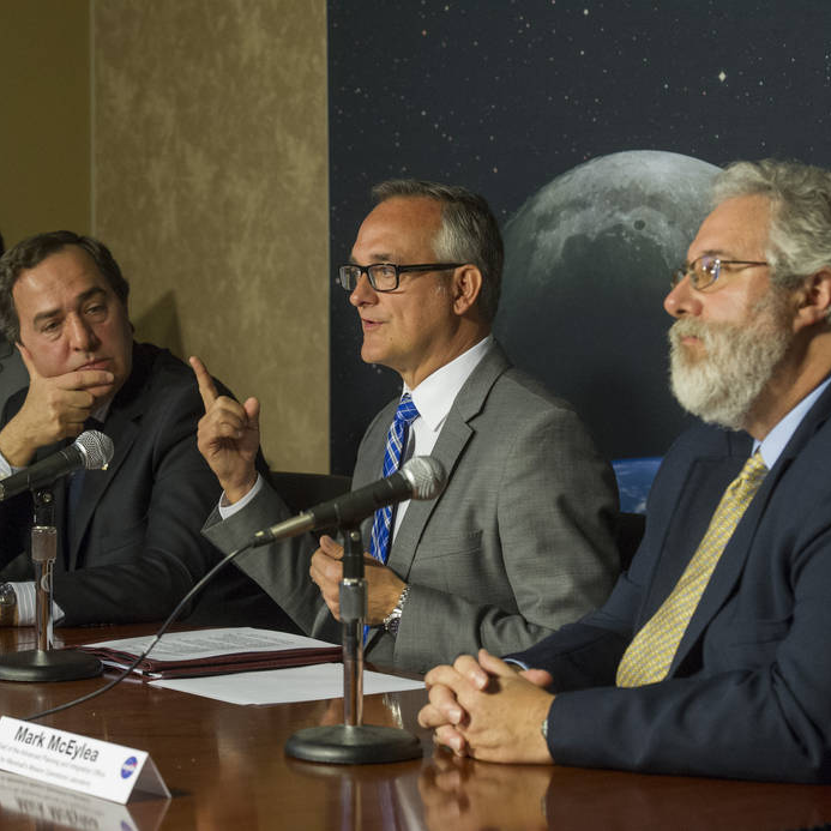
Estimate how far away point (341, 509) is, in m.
1.727
